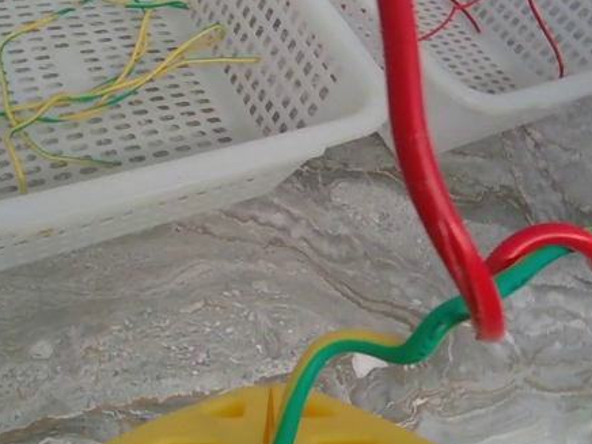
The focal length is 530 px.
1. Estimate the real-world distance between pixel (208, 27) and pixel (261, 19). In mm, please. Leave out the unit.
46
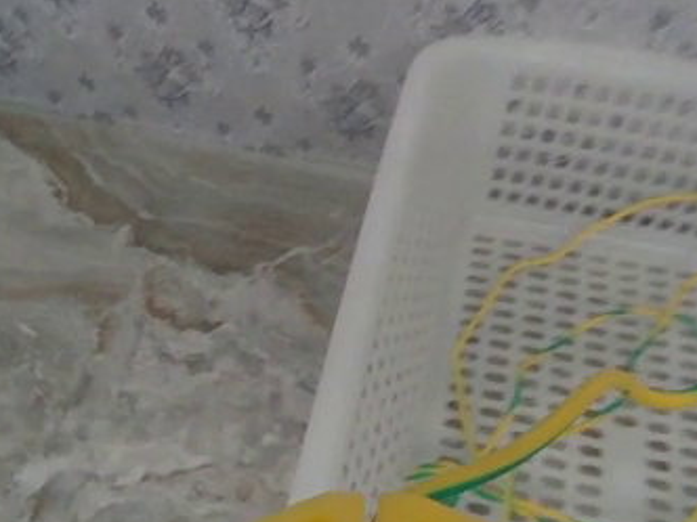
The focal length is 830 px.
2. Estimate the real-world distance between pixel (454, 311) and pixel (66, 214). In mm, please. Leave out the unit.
226
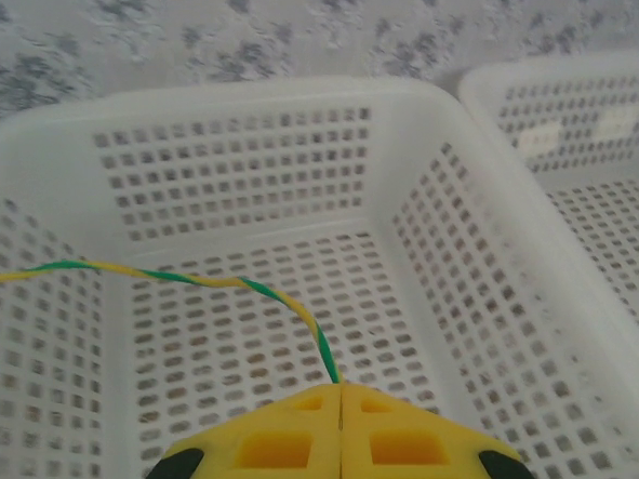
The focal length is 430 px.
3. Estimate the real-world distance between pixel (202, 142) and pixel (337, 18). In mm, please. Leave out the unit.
109
